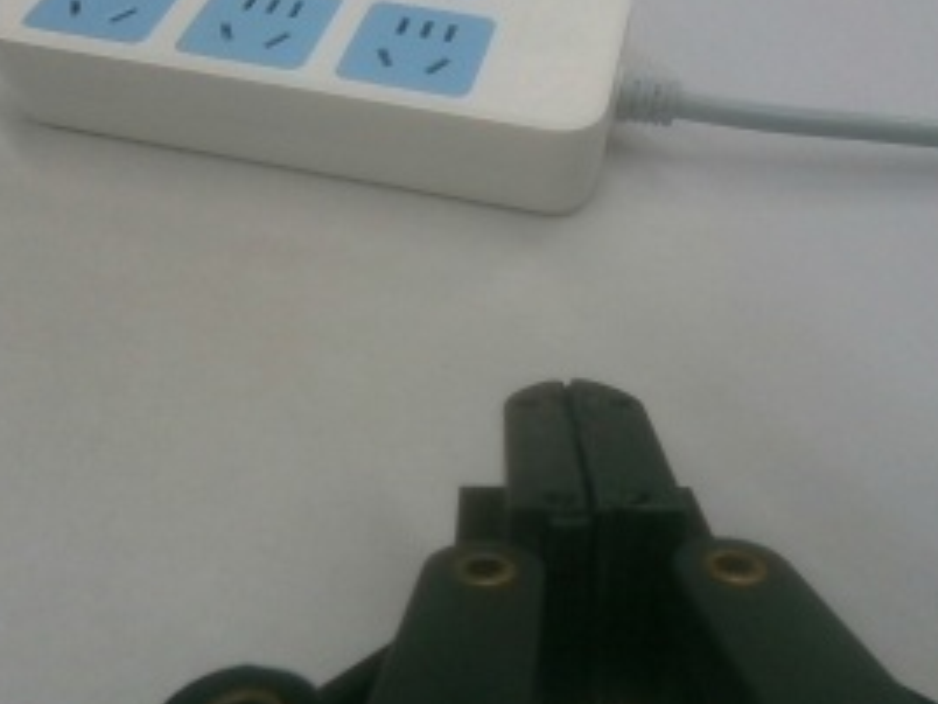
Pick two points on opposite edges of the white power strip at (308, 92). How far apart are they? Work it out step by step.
Actual size: about 16.0 cm
Edges: (15, 92), (614, 92)
Size in the image = 614 - 15 = 599 px
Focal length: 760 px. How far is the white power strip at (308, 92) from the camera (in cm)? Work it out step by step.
Depth = focal length * actual size / size in the image = 760 * 16.0 / 599 = 20.3 cm
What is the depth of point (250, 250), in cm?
19.3
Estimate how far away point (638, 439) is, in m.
0.10
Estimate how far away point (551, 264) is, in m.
0.19
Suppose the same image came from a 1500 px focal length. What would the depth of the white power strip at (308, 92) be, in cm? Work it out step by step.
Depth = focal length * actual size / size in the image = 1500 * 16.0 / 599 = 40.1 cm
